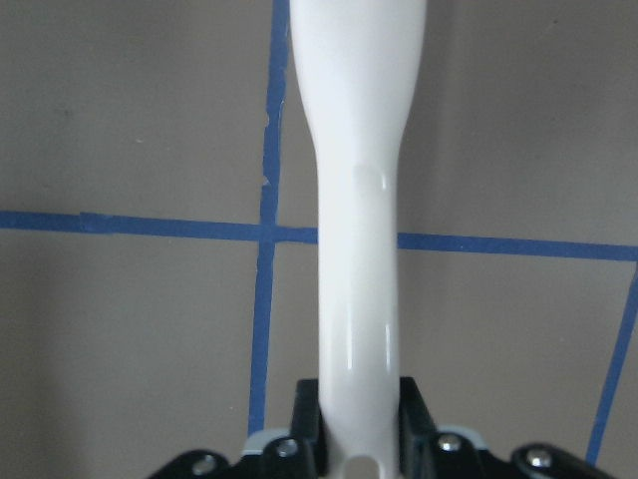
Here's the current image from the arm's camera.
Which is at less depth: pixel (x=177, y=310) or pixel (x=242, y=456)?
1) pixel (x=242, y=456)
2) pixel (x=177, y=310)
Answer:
1) pixel (x=242, y=456)
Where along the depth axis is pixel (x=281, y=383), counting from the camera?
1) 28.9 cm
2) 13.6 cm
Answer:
1) 28.9 cm
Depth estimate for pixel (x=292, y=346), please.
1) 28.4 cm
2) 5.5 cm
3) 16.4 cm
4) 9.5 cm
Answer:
1) 28.4 cm
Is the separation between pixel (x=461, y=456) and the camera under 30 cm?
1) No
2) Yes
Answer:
2) Yes
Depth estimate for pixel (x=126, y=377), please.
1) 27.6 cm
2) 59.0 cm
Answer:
1) 27.6 cm
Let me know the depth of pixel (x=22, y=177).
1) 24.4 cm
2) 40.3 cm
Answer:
1) 24.4 cm
